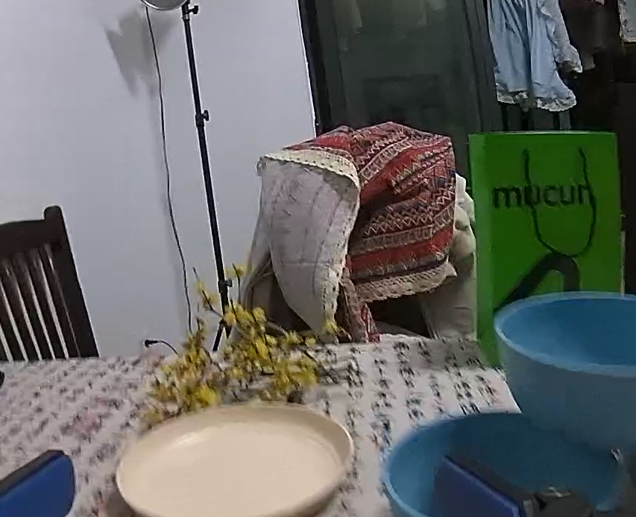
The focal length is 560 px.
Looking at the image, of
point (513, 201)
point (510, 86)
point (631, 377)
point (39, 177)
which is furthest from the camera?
point (510, 86)

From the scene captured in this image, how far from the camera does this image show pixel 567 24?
2.51 meters

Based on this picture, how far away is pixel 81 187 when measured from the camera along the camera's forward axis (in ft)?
4.89

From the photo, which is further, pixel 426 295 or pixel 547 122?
pixel 547 122

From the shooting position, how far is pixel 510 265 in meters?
0.63

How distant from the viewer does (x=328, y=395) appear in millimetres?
624

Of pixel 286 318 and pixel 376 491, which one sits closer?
pixel 376 491

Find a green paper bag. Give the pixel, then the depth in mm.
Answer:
[546,227], 614 mm

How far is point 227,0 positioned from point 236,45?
0.20 metres

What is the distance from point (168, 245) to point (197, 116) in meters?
0.53

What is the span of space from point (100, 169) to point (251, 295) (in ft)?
2.16

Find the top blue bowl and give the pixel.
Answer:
[602,362]

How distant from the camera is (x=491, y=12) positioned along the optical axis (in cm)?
255.3

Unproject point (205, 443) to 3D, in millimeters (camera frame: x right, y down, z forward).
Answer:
(-110, 182, 518)

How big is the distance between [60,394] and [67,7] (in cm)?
129.3

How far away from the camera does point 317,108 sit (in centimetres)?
208.4

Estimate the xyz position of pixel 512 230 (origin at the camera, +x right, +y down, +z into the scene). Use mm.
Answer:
(227, -37, 622)

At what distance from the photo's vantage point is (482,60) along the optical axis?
6.682ft

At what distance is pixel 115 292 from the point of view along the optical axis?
1.63 m
